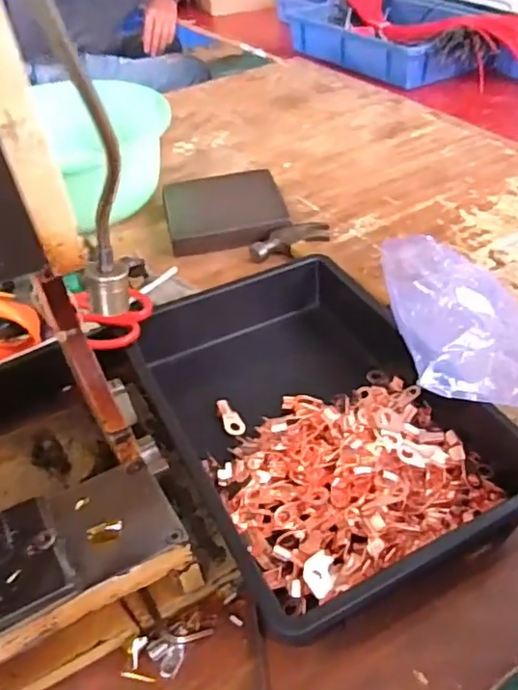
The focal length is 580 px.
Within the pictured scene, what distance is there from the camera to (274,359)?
0.62m

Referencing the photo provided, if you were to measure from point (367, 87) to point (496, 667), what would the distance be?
111.3 cm

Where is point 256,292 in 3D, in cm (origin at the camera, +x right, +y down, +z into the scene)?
(0.1, -5.2, 64.9)

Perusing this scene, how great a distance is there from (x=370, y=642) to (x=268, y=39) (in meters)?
1.78

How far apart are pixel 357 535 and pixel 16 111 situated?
1.140ft

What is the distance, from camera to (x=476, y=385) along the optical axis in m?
0.47

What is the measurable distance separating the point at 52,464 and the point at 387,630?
1.032 feet

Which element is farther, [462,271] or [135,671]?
[462,271]

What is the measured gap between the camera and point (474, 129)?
1.03 meters

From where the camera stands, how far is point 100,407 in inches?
17.52

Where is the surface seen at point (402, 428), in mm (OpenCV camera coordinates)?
(128, 76, 497)

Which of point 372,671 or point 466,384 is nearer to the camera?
point 372,671

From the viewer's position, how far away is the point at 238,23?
1.82m

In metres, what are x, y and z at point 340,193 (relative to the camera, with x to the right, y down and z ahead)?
(0.128, -0.220, 0.909)

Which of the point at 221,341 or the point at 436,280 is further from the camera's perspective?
the point at 221,341

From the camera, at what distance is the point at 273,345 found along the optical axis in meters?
0.64

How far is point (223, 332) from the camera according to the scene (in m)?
0.65

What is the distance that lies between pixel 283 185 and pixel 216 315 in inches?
14.47

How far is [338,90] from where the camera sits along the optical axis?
48.19 inches

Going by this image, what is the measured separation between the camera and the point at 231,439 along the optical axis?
1.745 feet

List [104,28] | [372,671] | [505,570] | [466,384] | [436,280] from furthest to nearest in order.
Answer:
[104,28] → [436,280] → [466,384] → [505,570] → [372,671]

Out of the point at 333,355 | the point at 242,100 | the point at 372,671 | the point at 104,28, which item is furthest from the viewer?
the point at 104,28

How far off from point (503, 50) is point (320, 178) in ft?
1.78
